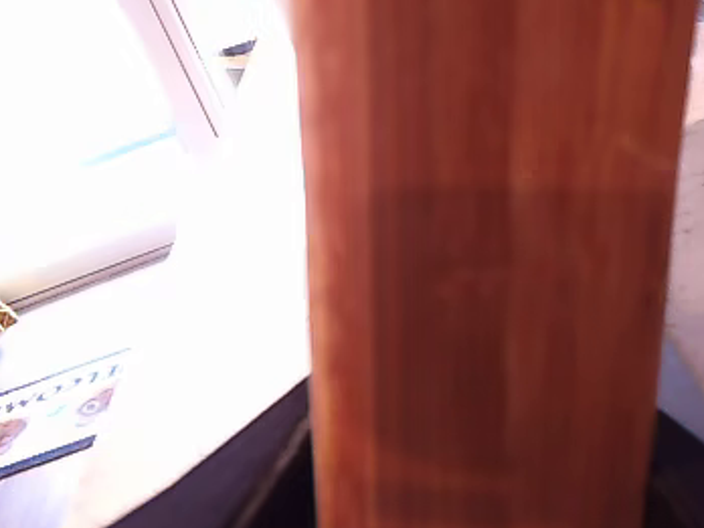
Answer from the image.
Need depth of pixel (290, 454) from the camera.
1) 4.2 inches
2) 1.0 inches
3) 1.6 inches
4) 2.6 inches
1) 4.2 inches
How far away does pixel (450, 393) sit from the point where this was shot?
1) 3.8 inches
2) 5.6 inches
1) 3.8 inches
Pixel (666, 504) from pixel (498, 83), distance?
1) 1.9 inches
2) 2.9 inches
1) 1.9 inches
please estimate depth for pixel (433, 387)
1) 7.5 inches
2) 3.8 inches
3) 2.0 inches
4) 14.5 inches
2) 3.8 inches
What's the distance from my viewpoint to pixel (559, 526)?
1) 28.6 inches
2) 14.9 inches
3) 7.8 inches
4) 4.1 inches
4) 4.1 inches
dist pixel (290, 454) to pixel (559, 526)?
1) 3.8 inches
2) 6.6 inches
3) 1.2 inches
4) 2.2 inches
3) 1.2 inches
